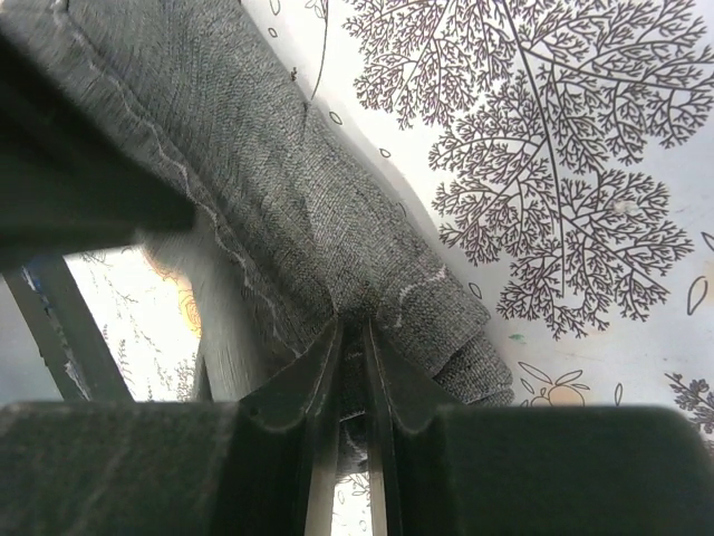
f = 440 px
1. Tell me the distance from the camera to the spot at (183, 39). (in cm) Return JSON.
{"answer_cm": 15.4}
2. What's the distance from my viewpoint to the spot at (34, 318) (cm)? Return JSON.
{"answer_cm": 35.7}
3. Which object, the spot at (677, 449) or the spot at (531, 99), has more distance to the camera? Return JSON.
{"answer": "spot at (531, 99)"}
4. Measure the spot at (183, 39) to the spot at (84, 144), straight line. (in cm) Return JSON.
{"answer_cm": 6.3}
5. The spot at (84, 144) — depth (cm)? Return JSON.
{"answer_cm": 11.4}
